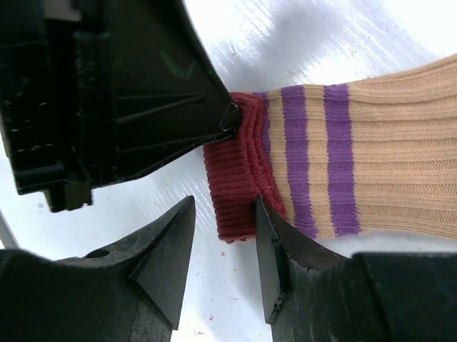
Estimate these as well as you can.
Horizontally in the camera view, the space between the sock at (400, 157) and the cuff lies on which side of the cuff, left or right?
right
Tapping the sock at (400, 157) on its right side as the camera sees it: will that move the sock at (400, 157) away from the cuff?
no
